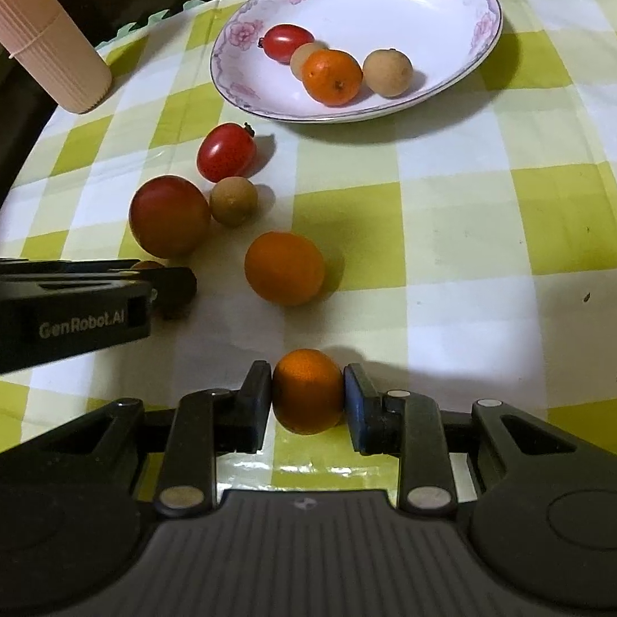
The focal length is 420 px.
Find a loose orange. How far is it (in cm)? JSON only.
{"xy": [284, 268], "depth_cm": 17.4}
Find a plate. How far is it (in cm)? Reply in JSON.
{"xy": [481, 30], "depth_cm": 19.3}
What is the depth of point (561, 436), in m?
0.069
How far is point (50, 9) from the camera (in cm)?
23.9
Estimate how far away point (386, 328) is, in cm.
17.5
